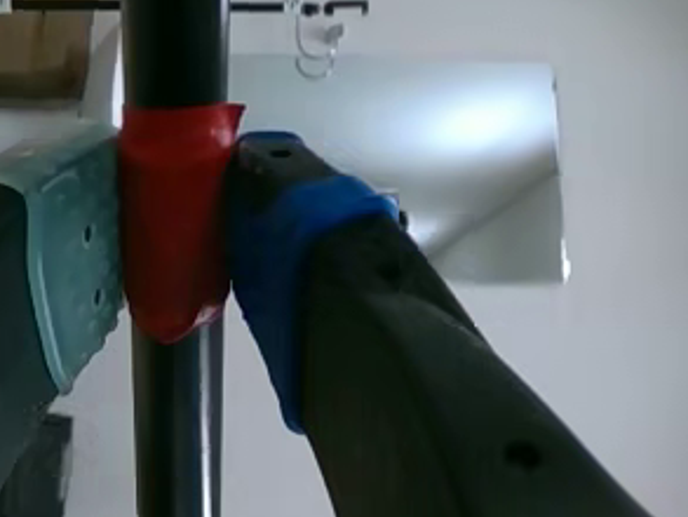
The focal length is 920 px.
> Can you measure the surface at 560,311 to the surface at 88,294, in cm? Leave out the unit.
260.1
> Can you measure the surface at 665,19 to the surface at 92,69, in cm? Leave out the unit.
168.1
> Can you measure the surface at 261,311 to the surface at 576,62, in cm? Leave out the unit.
274.5
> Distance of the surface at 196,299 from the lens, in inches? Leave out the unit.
4.7
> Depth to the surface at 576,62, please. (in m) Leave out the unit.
2.702
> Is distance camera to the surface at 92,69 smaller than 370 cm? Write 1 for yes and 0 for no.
1
